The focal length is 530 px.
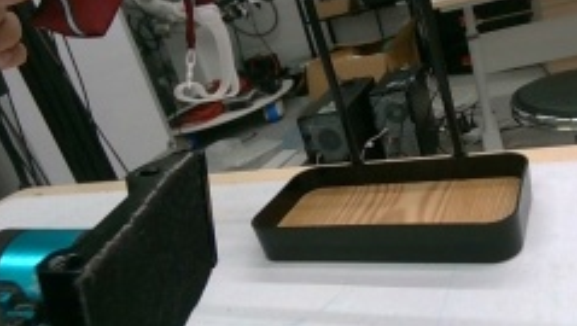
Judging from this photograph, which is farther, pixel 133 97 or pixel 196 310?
pixel 133 97

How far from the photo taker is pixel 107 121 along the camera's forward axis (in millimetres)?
2653

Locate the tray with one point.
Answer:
[394, 218]

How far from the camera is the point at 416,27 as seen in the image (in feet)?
9.167

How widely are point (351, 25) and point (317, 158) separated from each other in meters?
1.656

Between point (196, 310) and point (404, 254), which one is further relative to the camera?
point (196, 310)

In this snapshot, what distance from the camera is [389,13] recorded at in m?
3.072

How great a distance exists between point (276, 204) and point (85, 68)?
2372 mm

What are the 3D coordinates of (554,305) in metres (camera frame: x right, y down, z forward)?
(0.142, 0.076, 0.263)

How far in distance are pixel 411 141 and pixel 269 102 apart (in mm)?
1345

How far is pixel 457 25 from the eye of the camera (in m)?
2.686

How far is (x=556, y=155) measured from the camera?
1.376 ft

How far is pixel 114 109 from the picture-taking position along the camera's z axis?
2696mm

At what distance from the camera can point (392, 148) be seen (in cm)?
187.9

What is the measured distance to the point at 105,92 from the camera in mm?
2649

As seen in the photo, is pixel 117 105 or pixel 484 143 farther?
pixel 117 105

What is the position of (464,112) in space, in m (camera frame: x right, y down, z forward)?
(0.755, -0.217, 2.160)

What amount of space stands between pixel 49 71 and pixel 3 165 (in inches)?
36.62
